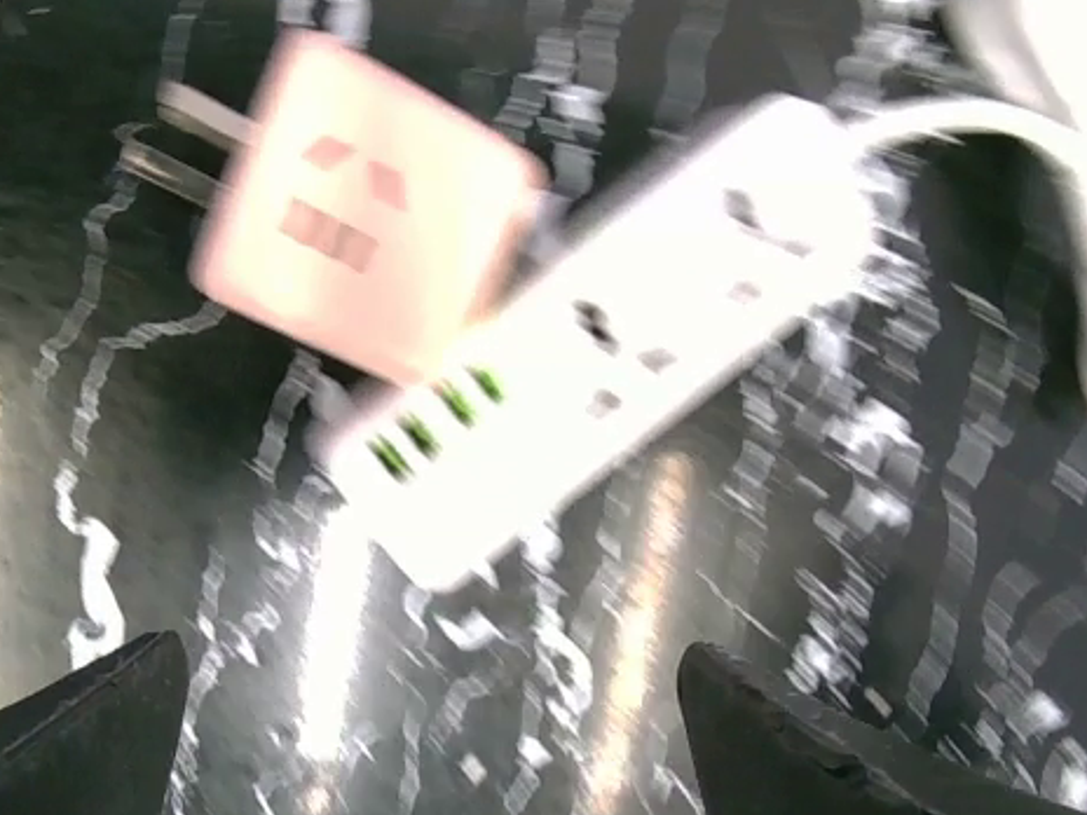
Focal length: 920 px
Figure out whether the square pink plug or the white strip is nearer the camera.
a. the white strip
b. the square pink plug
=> b
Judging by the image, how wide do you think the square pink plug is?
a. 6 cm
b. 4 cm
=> a
